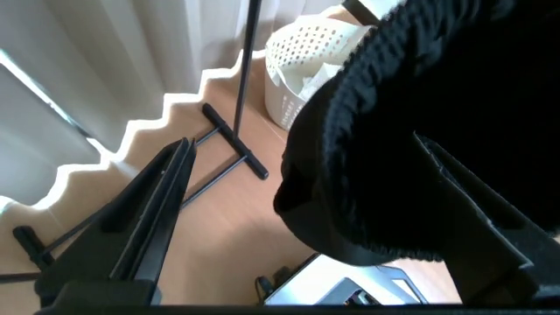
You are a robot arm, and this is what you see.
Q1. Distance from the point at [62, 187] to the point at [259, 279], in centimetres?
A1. Just about 77.9 cm.

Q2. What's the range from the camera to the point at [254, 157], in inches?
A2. It's about 45.6 in away.

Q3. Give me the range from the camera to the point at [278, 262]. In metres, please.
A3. I'd say 1.060 m.

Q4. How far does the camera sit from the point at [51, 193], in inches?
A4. Roughly 38.9 in.

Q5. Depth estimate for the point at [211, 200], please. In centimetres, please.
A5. Estimated at 109.3 cm.

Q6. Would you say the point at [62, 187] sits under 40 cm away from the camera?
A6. No

